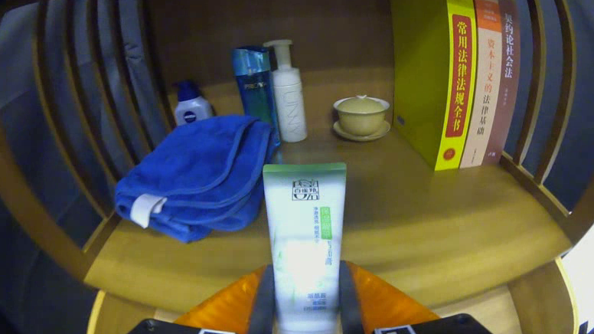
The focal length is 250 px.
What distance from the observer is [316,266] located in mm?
116

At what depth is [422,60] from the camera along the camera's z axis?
26.1cm

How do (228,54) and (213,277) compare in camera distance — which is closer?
(213,277)

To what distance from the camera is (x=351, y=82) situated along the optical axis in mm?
383

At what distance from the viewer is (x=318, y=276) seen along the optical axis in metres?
0.114

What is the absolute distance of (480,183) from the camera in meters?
0.242

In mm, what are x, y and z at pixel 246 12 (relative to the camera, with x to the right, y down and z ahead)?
(-82, -276, 315)

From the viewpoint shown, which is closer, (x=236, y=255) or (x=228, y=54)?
(x=236, y=255)

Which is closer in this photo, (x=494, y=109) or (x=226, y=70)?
(x=494, y=109)

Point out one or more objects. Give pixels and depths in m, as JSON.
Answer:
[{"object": "wooden countertop", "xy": [422, 220], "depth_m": 0.214}]

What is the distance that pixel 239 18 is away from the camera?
0.321 metres

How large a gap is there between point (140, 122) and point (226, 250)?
10.54 inches

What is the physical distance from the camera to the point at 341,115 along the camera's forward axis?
34.9 cm

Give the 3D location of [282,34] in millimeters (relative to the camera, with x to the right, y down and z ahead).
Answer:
(-24, -237, 339)

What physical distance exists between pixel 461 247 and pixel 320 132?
0.995 feet

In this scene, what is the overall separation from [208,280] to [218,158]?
0.442ft

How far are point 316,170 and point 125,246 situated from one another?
0.251 meters

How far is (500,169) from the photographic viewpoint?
25.5 centimetres
